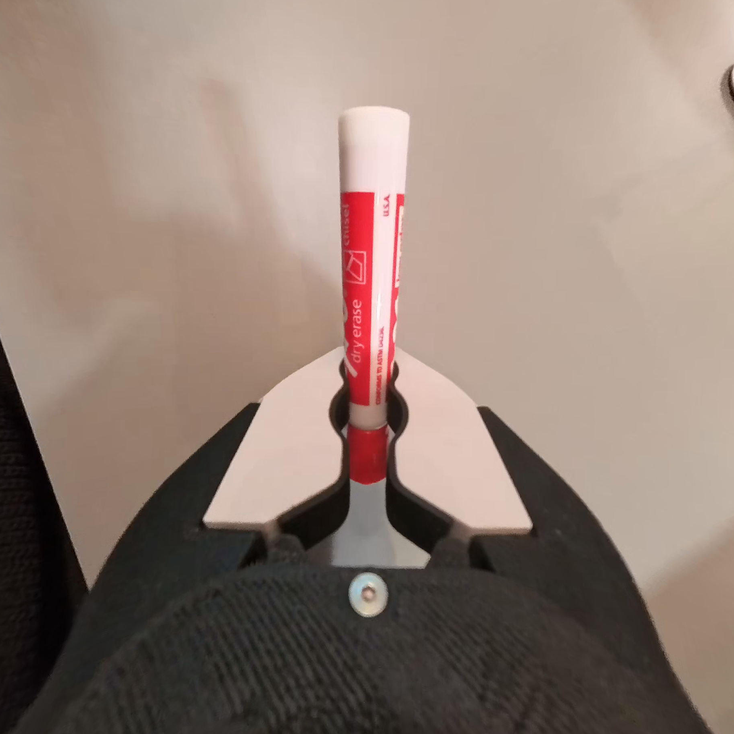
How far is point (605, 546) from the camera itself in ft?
0.200

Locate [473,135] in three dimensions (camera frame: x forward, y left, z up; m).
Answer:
(0.200, -0.065, 0.140)

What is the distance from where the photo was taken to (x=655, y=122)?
0.725 ft

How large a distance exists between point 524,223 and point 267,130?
156mm

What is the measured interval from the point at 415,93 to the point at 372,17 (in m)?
0.056

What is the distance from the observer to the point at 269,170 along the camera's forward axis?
178 millimetres

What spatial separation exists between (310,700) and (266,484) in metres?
0.039

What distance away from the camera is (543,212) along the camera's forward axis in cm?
19.8

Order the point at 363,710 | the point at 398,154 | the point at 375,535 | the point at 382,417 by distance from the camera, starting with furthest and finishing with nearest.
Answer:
the point at 375,535
the point at 382,417
the point at 398,154
the point at 363,710

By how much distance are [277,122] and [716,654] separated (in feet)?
1.212

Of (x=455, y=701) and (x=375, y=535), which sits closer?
(x=455, y=701)

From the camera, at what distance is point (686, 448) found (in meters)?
0.185

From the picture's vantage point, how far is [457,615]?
0.157ft

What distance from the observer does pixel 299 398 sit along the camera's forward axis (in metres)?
0.098

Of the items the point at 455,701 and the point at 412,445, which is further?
the point at 412,445

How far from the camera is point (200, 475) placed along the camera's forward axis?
0.241 feet

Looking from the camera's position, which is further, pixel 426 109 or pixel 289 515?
pixel 426 109

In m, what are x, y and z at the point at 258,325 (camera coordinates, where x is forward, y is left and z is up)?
(0.164, 0.055, 0.020)

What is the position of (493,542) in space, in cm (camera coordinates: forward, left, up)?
(6.2, -2.4, -3.4)

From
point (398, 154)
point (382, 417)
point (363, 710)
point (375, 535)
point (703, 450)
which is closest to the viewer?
point (363, 710)

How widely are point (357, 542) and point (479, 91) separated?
27.2cm

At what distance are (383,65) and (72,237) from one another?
0.648 ft

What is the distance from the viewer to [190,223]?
16.7 cm
